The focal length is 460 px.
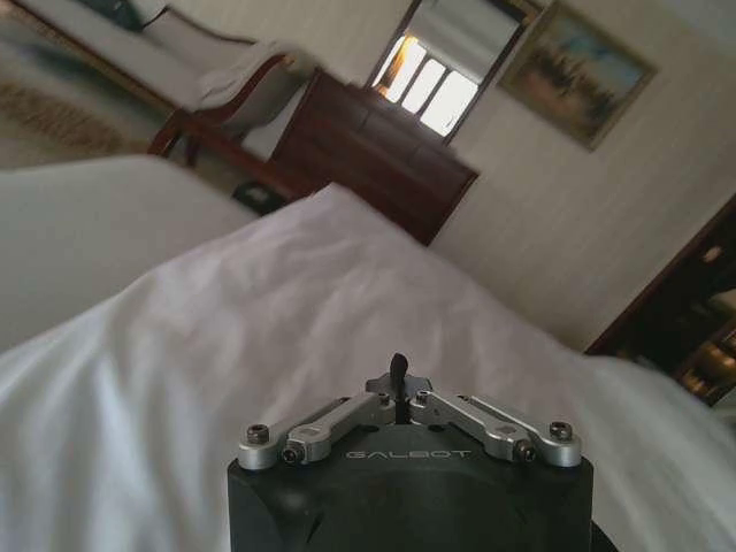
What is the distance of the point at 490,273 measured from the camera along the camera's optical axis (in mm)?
3408

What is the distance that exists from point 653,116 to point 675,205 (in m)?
0.626

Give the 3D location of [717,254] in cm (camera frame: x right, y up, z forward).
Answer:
(232.0, 18.7, 300.9)

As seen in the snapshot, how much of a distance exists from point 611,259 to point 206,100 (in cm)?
290.1

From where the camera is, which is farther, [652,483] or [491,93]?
[491,93]

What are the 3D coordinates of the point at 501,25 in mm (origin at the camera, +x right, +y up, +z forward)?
(835, 1627, 2851)

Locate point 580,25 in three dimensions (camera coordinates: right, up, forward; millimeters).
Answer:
(1321, 1615, 2827)

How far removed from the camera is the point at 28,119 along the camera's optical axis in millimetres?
1992

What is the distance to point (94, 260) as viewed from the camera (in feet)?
2.556

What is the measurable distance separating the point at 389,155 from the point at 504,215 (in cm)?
102.2

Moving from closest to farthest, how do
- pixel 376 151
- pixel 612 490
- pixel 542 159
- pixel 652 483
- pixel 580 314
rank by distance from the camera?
pixel 612 490
pixel 652 483
pixel 376 151
pixel 542 159
pixel 580 314

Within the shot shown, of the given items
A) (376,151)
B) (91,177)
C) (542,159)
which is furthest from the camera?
(542,159)

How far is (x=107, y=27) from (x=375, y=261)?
2645mm

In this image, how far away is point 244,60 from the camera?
2626mm

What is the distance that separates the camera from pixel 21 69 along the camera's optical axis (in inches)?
94.51

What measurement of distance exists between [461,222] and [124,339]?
3057 mm

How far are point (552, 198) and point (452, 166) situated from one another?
0.903 metres

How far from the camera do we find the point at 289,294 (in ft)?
2.294

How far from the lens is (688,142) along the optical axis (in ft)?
9.734

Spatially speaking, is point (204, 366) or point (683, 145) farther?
point (683, 145)

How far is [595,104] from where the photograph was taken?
9.710 feet

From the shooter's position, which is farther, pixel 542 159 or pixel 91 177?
pixel 542 159

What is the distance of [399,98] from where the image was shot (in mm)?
3071
